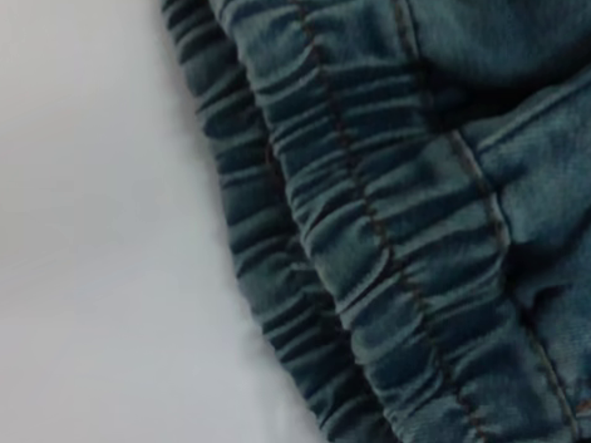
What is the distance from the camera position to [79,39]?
0.613 ft

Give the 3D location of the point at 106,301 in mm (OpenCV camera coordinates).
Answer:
(-46, 19, 185)

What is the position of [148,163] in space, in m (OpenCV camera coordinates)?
(-0.035, -0.014, 0.186)

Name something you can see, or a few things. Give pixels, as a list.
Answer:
- gathered waistband [390,276]

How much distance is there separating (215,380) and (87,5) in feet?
0.314

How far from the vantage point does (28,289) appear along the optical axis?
18.6cm

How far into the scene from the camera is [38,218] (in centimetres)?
18.6

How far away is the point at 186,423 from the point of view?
0.184 metres

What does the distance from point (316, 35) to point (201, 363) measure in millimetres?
82

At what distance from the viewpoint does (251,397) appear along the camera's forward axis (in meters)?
0.185

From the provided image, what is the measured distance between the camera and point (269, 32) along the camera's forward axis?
17.2cm

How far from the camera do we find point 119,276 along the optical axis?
185mm

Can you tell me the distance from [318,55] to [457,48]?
0.107 feet

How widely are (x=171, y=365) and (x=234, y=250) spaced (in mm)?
32

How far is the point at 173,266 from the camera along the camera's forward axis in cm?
18.5
